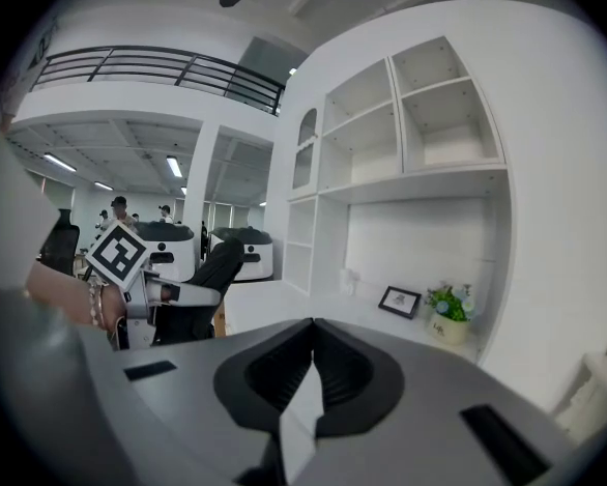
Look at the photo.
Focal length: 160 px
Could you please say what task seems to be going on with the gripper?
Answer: Holding a thin white item in the gripper
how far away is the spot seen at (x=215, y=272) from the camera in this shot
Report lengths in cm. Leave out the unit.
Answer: 24.2
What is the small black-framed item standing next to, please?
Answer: The potted green plant
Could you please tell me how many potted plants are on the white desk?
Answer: There is one potted plant on the desk.
